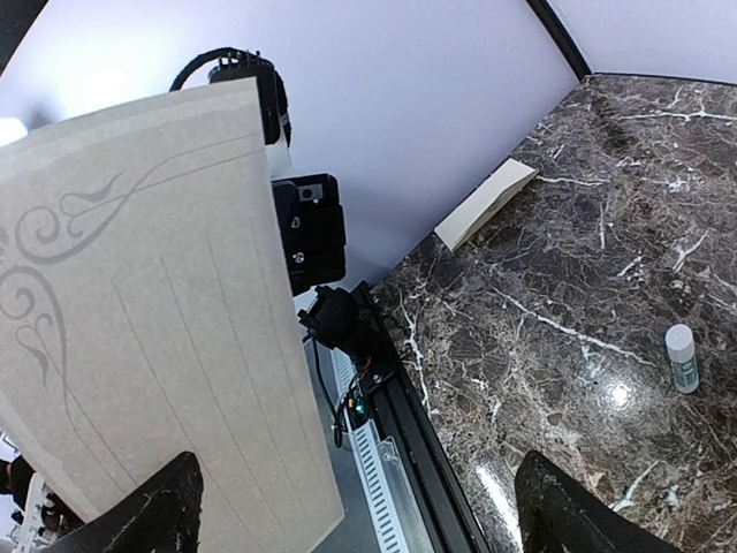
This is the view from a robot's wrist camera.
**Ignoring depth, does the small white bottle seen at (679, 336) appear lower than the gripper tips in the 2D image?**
No.

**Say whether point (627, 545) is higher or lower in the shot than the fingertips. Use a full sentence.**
In the shot, point (627, 545) appears lower than the fingertips.

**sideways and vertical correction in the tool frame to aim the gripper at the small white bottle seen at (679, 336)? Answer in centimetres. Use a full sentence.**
To center the small white bottle seen at (679, 336) on the tool axis, the gripper moves 24.7cm to the right and 5.4cm down.

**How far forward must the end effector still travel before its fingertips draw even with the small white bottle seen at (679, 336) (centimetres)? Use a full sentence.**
Ignoring sideways offset, the small white bottle seen at (679, 336) is ahead of the fingertips along the approach axis by 12.8cm.

